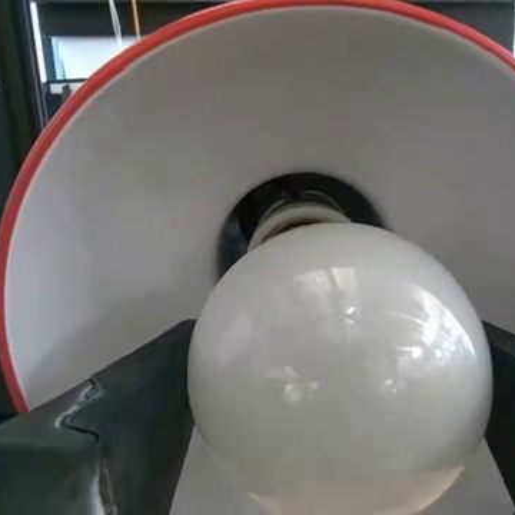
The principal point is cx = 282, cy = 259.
How many centimeters is the red shade from the camera along each axis? The axes are x right, y up, z backward; give signed x, y, z.
(0.6, 1.9, -12.5)
Please report the offset of the bulb from the fingertips as a signed x, y, z triple in centimeters along the camera axes x right, y up, z backward.
(-0.3, 0.0, 3.6)
